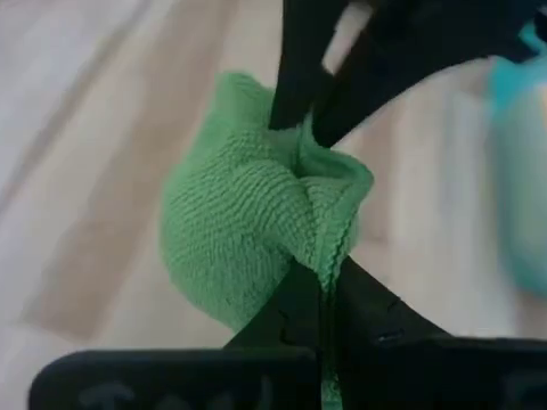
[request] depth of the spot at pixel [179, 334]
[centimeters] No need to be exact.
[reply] 23 centimeters
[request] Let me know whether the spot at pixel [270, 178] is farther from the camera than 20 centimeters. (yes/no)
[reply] no
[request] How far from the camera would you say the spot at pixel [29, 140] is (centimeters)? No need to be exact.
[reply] 28 centimeters
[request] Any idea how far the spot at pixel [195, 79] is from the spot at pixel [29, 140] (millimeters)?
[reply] 141 millimeters
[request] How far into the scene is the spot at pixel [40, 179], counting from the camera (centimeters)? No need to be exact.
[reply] 26 centimeters
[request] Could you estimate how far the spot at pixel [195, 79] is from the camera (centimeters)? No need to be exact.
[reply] 33 centimeters
